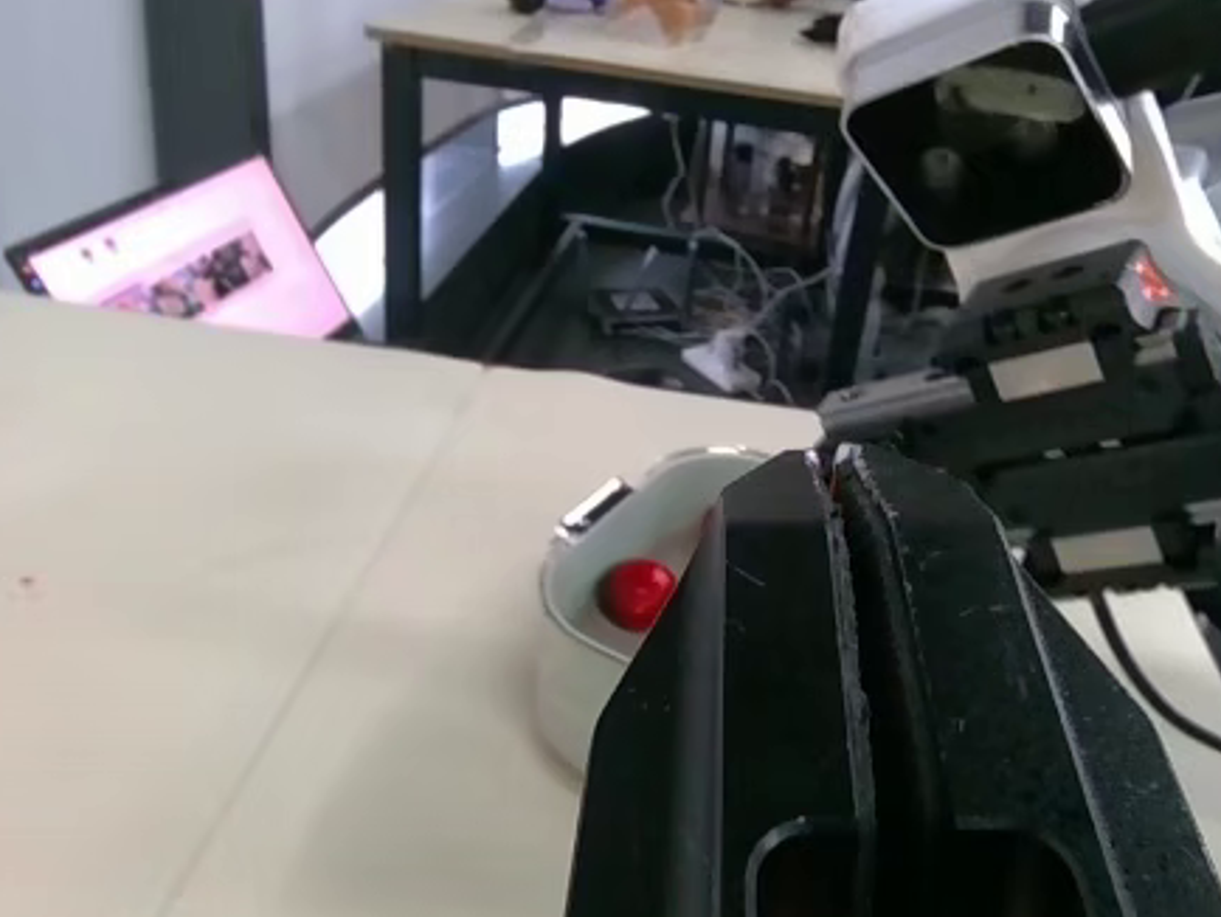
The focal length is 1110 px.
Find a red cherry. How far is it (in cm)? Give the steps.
Location: (640, 586)
Edges: (614, 623), (654, 562)
Apparent size = sqrt((654 - 614)^2 + (623 - 562)^2) = 73 px
Actual size: about 2.7 cm
Distance = focal length * actual size / apparent size = 1110 * 2.7 / 73 = 41.1 cm
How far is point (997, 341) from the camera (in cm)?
20.2
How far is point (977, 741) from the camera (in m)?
0.061
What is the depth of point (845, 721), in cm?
6.2
